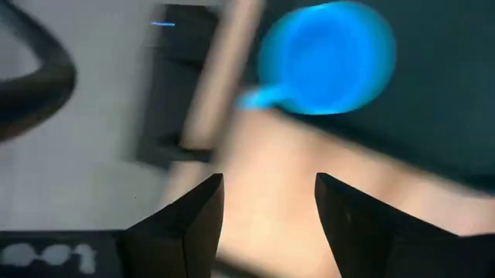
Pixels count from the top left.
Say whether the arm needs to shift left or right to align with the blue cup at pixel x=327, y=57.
Right
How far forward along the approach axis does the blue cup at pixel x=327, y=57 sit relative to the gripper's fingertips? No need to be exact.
0.12 metres
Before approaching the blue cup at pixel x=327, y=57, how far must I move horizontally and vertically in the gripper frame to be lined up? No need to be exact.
Right 0.05 metres; up 0.05 metres
